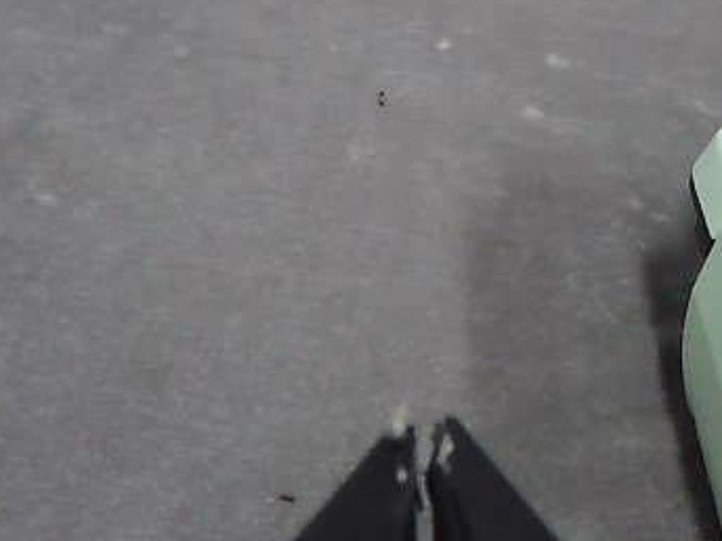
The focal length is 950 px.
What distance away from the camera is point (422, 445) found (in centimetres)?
28.1

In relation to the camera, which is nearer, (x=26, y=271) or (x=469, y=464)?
(x=469, y=464)

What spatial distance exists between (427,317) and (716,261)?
0.101 m

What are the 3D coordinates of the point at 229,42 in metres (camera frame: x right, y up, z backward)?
(-0.067, 0.117, -0.489)

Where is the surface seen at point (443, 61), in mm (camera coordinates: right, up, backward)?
(44, 111, -501)

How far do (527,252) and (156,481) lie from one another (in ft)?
0.557

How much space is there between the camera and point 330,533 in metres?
0.092

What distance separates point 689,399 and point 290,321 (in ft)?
0.427

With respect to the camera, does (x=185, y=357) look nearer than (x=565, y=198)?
Yes

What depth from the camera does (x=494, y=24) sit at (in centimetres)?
55.3

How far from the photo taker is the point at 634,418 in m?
0.299

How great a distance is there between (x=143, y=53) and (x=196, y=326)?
20.3 cm

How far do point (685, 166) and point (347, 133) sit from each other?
0.523ft

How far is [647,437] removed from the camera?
0.293m

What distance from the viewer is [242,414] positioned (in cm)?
28.4

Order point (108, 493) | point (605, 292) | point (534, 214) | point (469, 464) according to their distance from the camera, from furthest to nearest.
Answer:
1. point (534, 214)
2. point (605, 292)
3. point (108, 493)
4. point (469, 464)

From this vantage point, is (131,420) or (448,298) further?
(448,298)

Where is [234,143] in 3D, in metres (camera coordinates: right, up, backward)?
(-0.054, 0.054, -0.406)

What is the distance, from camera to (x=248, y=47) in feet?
1.596

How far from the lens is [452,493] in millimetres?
99

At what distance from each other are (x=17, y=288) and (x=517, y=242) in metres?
0.181

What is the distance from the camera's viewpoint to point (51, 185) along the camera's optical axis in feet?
1.204

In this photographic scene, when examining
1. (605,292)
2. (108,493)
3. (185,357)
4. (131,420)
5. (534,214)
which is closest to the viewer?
(108,493)
